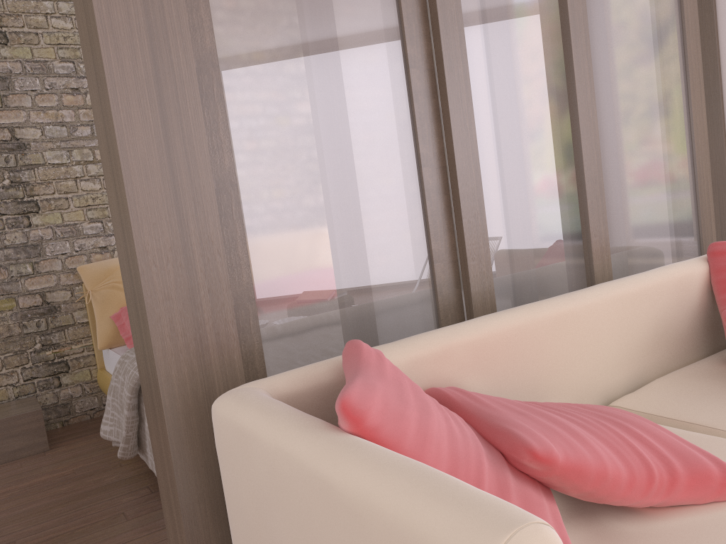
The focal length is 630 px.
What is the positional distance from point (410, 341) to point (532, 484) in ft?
1.61

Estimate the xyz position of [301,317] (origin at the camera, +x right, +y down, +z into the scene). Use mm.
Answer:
(-169, 126, 1730)

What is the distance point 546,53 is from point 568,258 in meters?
0.72

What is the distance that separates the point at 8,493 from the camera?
9.60ft

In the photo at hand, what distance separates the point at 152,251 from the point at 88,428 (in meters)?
2.86

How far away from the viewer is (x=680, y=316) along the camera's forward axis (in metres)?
2.08

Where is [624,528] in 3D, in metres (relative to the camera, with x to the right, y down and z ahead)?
(0.48, 0.47, 1.16)

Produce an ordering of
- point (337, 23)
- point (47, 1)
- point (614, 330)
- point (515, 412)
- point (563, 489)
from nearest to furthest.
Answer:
point (563, 489) → point (515, 412) → point (337, 23) → point (614, 330) → point (47, 1)

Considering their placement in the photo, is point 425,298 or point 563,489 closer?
point 563,489

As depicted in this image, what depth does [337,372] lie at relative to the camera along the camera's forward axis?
140 cm

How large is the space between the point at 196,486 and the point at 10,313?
113 inches

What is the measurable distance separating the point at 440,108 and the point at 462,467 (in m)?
1.31

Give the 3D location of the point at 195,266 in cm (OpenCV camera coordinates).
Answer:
(-39, -1, 145)

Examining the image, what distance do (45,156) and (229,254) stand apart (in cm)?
282

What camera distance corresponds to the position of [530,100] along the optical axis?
7.00 feet

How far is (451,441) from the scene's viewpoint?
1097 millimetres

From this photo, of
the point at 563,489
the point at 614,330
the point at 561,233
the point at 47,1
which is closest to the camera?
the point at 563,489

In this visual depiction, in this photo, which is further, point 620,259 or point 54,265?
point 54,265

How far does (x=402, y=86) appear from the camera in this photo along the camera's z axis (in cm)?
190

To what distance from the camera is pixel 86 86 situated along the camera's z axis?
396 cm

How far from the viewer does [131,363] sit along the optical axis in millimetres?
2818

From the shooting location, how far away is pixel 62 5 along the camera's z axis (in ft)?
12.7

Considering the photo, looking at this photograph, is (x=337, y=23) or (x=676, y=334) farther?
(x=676, y=334)
